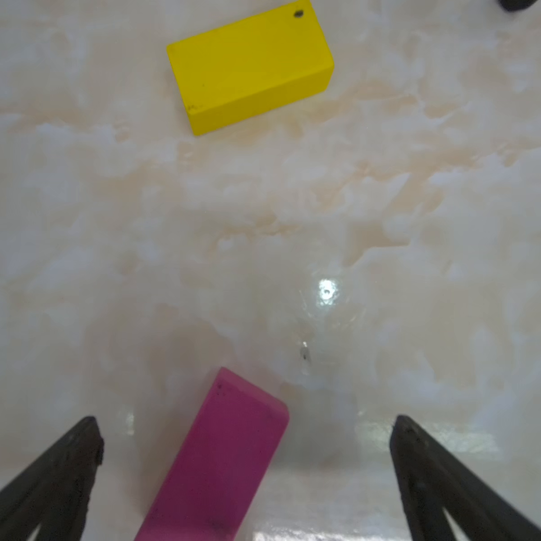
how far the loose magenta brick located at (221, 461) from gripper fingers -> 1.6 cm
